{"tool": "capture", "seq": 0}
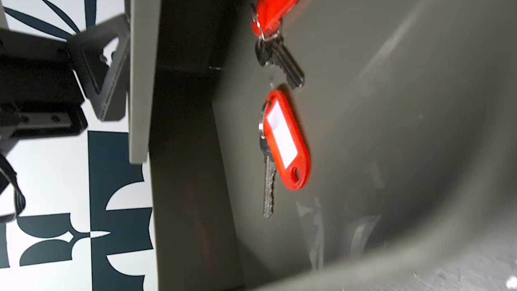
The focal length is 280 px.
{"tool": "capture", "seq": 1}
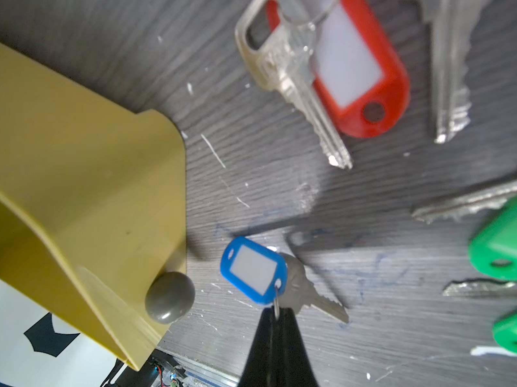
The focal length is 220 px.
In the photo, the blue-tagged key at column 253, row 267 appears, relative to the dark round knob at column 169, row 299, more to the right.
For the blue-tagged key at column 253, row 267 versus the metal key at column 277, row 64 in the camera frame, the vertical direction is down.
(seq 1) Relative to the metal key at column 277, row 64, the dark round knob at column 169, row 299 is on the left in the image.
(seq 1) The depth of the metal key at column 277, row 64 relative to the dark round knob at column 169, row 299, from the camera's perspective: closer.
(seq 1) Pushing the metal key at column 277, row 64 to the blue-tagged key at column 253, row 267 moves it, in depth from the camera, farther
